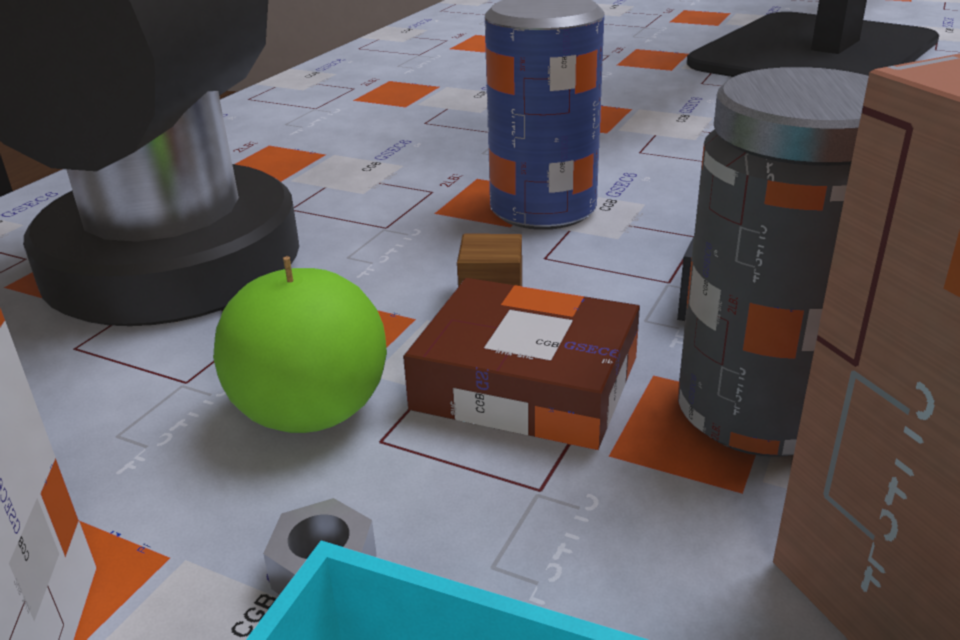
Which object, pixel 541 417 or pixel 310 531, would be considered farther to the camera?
pixel 541 417

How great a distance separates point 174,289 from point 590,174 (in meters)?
0.240

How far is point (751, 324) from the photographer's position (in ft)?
1.030

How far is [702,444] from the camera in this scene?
35.4 centimetres

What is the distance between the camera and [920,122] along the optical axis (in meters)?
0.203

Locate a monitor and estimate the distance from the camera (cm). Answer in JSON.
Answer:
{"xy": [826, 47], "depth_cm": 79.0}

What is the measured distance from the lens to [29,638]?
0.823 feet

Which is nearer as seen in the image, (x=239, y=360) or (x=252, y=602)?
(x=252, y=602)

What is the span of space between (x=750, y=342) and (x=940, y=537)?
4.10 inches

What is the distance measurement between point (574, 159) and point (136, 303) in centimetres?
24.7

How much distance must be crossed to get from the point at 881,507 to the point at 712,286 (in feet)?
0.338

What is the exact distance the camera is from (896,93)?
207 millimetres

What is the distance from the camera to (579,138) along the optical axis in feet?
1.633

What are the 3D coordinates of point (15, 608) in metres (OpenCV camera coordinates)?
(-0.128, 0.080, 0.244)

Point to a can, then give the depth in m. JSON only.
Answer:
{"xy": [544, 110], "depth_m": 0.484}

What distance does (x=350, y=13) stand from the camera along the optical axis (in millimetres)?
3519

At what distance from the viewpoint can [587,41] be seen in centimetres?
47.2

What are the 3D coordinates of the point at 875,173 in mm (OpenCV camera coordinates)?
(98, -36, 218)

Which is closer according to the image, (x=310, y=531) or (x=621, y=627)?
(x=621, y=627)
